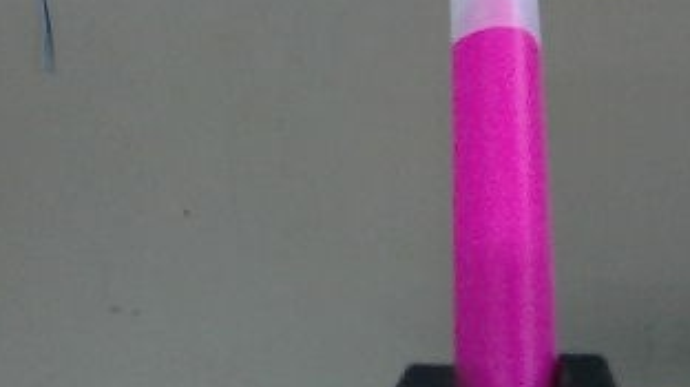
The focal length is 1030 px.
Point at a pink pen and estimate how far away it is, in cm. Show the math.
Location: (505, 321)
Endpoints: (455, 216), (548, 215)
Size in pixels = √((548 - 455)² + (216 - 215)²) = 93 px
Actual size ≈ 1.5 cm
Depth = focal length × actual size / size in pixels = 1030 × 1.5 / 93 = 16.6 cm
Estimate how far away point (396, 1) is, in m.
0.38
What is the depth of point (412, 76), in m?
0.38
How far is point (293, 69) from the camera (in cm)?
37.9
